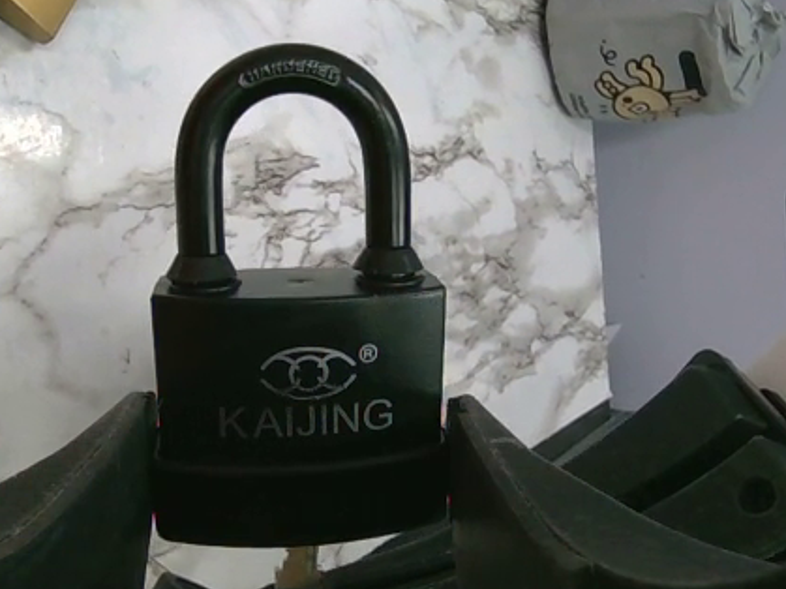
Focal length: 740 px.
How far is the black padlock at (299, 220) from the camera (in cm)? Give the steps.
Real size ≈ 8.9 cm
Edges: (299, 45), (299, 544)
Size in pixels = 544 - 45 = 499 px
Distance from the camera = focal length * real size / size in pixels = 740 * 8.9 / 499 = 13.2 cm
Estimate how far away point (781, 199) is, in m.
0.530
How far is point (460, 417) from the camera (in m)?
0.130
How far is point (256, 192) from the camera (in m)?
0.332
